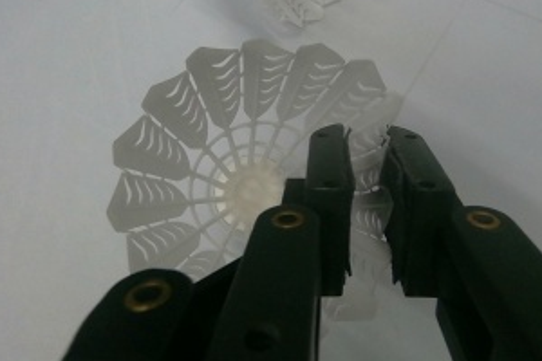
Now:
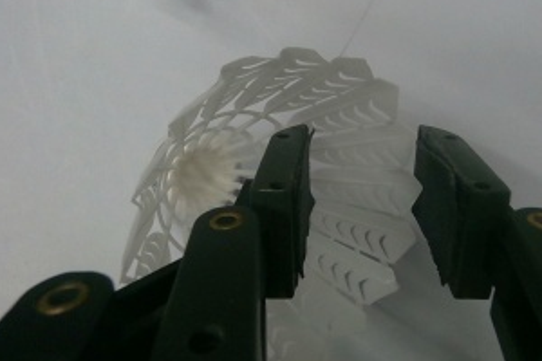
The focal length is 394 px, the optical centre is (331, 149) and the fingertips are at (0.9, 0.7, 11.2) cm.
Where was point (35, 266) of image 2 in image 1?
[109, 272]
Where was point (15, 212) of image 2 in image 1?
[92, 221]
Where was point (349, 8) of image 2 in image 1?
[407, 60]
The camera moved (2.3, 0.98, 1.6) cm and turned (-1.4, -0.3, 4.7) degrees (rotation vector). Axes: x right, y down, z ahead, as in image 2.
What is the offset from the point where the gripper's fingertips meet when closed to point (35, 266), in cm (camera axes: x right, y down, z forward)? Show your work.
Same point in image 1: (109, 272)
Lens distortion: small
Corrected for the turn = (109, 272) rotated by (1.4, 0.3, -4.7) degrees = (124, 279)
Parallax in x = 124 - 35 = 89 px
Pixels from centre = 124 - 331 = -207 px
Depth = (focal length * move right - pixels from centre * move ahead) / parallax = (394 * 2.3 - (-207) * 1.6) / 89 = (906.2 - (-331.2)) / 89 = 1237.4 / 89 = 13.9 cm
Right of the camera: about -10.6 cm
Down from the camera: about 4.2 cm
From the fingertips = (right, down, depth) - fingertips = (-10.6, 4.2, 13.9) - (0.9, 0.7, 11.2) = (-11.5, 3.5, 2.7) cm
If I closed now, would that point be between the fingertips? no
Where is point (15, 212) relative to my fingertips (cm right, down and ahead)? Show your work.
Same point in image 1: (92, 221)
Lens distortion: small
Corrected for the turn = (92, 221) rotated by (1.4, 0.3, -4.7) degrees = (102, 230)
Parallax in x = 102 - 15 = 87 px
Pixels from centre = 102 - 331 = -229 px
Depth = (focal length * move right - pixels from centre * move ahead) / parallax = (394 * 2.3 - (-229) * 1.6) / 87 = (906.2 - (-366.4)) / 87 = 1272.6 / 87 = 14.6 cm
Right of the camera: about -11.9 cm
Down from the camera: about 2.3 cm
From the fingertips = (right, down, depth) - fingertips = (-11.9, 2.3, 14.6) - (0.9, 0.7, 11.2) = (-12.8, 1.6, 3.4) cm
If I closed now, would that point be between the fingertips? no
